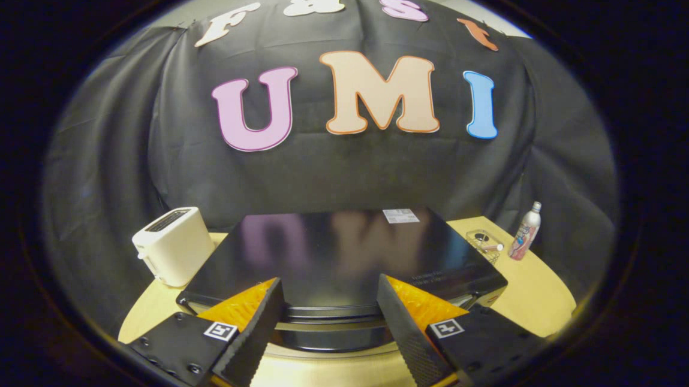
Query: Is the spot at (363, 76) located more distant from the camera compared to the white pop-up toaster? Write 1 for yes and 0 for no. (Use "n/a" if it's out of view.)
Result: 1
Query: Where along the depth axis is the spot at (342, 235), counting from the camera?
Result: 24.2 cm
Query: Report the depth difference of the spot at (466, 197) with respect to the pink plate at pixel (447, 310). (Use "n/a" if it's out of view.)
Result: n/a
